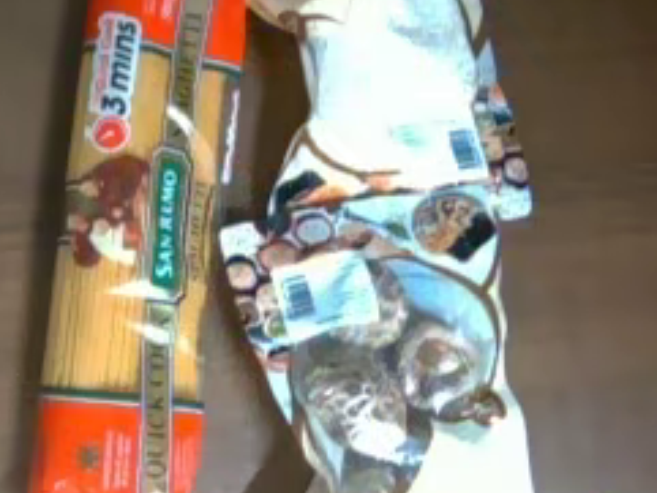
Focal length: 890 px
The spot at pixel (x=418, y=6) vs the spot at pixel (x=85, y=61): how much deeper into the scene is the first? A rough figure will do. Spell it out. seventy millimetres
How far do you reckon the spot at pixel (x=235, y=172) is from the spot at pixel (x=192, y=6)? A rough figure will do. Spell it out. ninety-three millimetres
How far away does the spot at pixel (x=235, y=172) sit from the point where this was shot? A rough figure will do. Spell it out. four hundred eighty-eight millimetres
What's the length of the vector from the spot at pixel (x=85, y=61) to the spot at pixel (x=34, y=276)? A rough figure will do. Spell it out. one hundred seventeen millimetres
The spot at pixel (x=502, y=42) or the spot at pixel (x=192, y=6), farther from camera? the spot at pixel (x=502, y=42)
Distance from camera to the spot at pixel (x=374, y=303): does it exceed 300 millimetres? yes
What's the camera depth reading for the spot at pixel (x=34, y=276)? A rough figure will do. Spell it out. four hundred fifty-two millimetres
